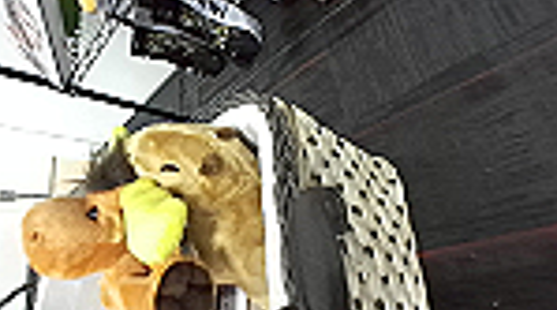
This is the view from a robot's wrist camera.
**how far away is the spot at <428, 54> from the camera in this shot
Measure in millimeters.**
819 mm.

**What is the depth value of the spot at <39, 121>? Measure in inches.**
64.8 in.

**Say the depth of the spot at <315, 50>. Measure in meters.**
1.059 m.

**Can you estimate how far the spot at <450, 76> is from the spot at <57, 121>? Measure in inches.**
71.7 in.

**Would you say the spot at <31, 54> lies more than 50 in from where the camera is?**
Nope.

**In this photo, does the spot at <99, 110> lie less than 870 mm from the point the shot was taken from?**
Nope.

